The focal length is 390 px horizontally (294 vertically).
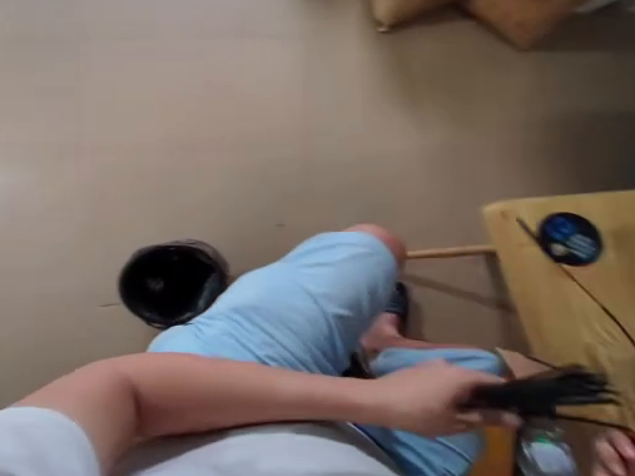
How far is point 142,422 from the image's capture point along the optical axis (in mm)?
325

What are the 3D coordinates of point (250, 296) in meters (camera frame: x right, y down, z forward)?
(-0.091, 0.101, 0.523)

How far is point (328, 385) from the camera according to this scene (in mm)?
398

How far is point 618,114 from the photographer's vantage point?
6.302 ft

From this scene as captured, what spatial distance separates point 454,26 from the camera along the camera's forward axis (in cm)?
166.4

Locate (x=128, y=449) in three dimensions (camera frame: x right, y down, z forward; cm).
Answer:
(-15.4, 22.5, 32.5)

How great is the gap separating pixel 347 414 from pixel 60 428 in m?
0.240

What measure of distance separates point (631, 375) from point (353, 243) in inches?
15.61

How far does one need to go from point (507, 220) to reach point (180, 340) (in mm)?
485

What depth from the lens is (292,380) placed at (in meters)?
0.394

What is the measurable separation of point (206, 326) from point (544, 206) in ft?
1.676

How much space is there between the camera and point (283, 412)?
373 millimetres

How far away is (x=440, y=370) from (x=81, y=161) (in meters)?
1.223

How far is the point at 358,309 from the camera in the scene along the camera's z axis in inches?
21.61

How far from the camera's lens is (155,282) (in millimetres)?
1092

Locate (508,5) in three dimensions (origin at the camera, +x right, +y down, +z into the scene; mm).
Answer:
(727, -1193, 1546)

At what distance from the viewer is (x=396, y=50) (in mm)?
1673

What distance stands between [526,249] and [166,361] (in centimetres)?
50.3
